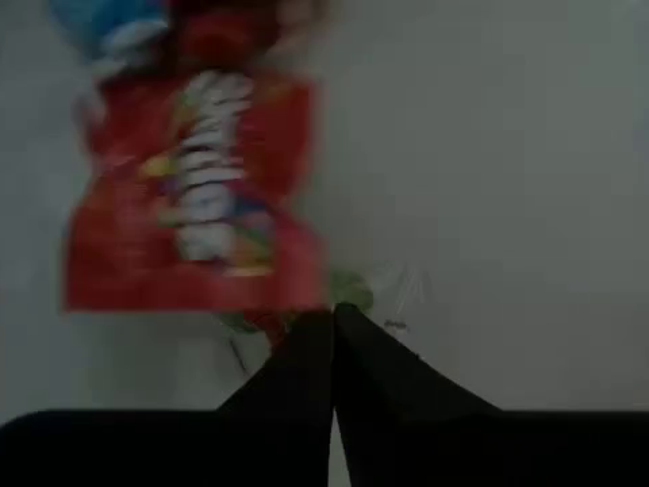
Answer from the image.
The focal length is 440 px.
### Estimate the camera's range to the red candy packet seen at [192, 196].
10.1 centimeters.

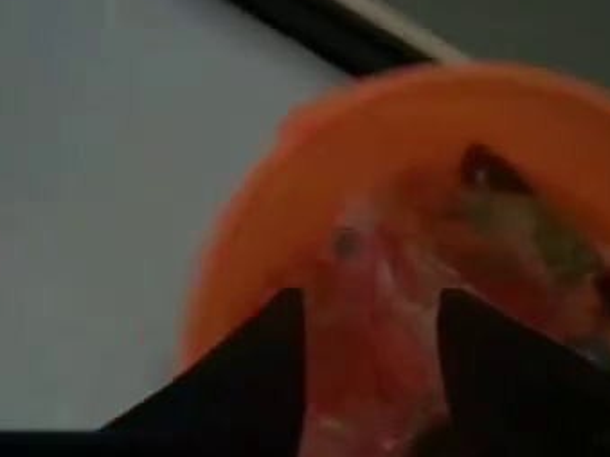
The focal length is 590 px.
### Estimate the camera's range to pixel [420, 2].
123.2 centimeters.

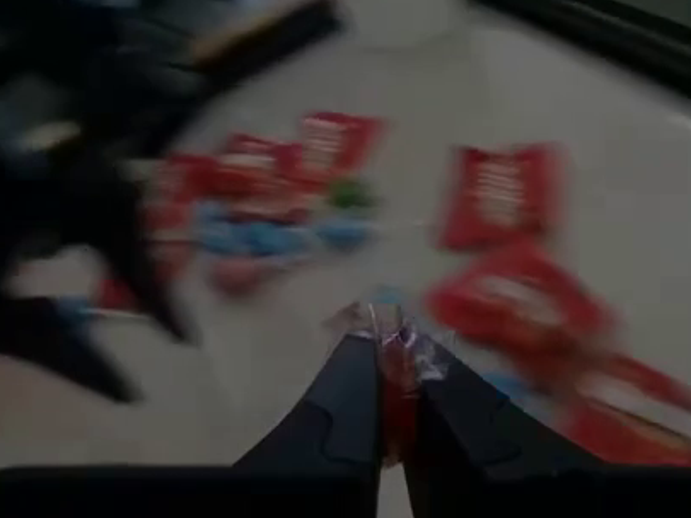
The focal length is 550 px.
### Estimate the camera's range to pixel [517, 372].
27.5 centimeters.

